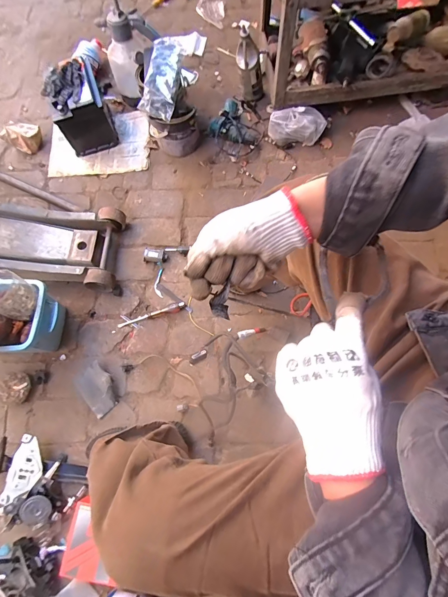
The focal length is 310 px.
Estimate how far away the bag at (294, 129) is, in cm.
110.8
